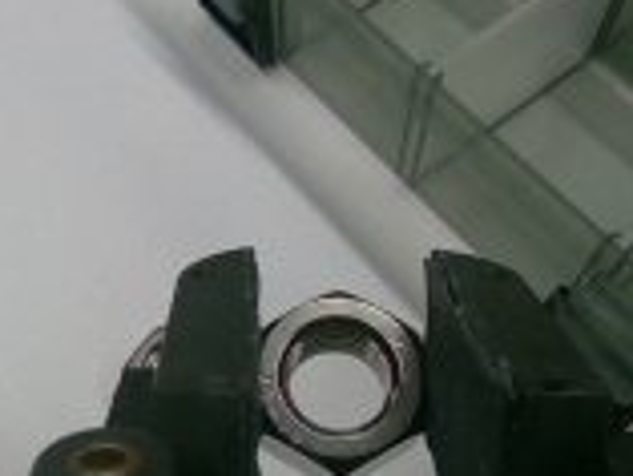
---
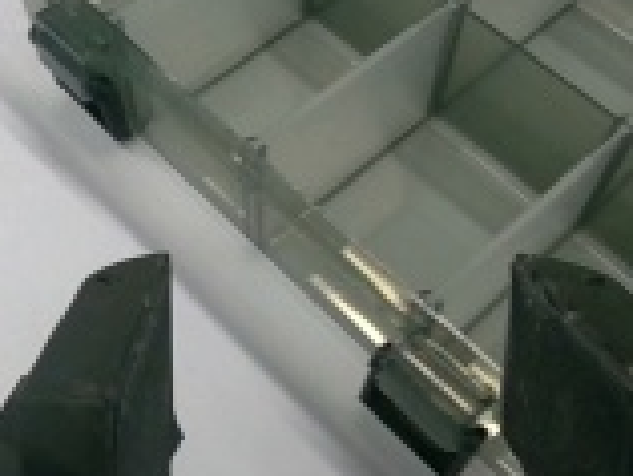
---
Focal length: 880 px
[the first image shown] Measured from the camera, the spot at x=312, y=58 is 0.206 m away.
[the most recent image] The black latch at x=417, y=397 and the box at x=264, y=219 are 0.055 m apart.
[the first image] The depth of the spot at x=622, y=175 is 0.211 m.
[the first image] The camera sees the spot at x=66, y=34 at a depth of 0.229 m.
